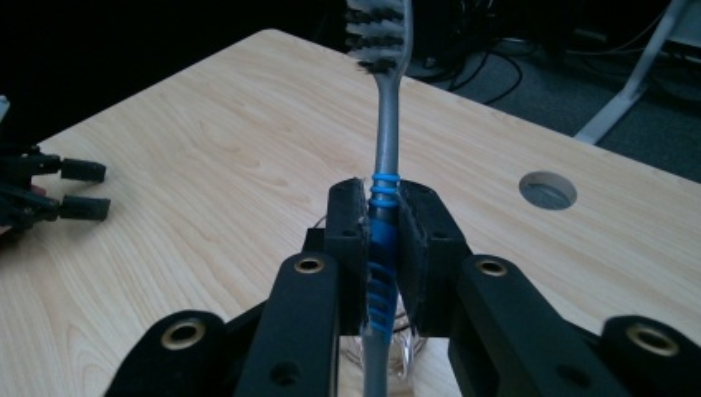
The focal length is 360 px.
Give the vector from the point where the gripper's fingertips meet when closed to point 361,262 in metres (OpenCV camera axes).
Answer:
(-0.006, 0.007, -0.033)

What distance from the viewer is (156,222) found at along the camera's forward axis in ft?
1.205

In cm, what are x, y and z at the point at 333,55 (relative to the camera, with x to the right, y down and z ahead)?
(-2.6, -22.2, 55.9)

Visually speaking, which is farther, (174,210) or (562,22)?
(562,22)

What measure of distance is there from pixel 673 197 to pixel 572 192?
8.0 centimetres

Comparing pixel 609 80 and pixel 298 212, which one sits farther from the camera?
pixel 609 80

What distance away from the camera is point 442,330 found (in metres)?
0.082

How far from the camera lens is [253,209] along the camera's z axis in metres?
0.364

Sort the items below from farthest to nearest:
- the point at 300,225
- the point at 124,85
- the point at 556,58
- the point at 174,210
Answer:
the point at 556,58 → the point at 124,85 → the point at 174,210 → the point at 300,225

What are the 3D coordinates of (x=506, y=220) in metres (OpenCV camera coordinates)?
(0.140, 0.020, 0.319)

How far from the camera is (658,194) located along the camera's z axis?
1.051ft

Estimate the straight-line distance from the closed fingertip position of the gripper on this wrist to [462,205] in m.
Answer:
0.243

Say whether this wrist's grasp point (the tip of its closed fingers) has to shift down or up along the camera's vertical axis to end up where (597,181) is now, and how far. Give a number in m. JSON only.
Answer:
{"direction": "up", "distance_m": 0.023}

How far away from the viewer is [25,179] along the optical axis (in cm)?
36.0

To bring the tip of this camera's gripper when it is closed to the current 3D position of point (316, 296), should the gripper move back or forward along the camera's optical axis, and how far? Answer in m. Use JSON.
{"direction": "back", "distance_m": 0.048}

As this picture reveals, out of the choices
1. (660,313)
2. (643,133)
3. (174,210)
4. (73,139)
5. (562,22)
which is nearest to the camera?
(660,313)

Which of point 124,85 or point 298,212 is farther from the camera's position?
point 124,85

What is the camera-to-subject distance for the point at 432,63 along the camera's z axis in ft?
5.508

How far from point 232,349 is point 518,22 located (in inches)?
83.58

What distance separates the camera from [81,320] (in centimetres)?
30.2

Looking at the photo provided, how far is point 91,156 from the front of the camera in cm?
45.7

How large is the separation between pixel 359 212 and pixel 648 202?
347 millimetres

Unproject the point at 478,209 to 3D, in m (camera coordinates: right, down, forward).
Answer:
(0.119, 0.010, 0.332)

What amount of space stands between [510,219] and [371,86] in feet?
0.865

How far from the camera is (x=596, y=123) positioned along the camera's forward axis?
1.308m

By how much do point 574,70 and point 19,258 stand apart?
192.6cm

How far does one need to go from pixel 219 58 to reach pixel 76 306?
435 millimetres
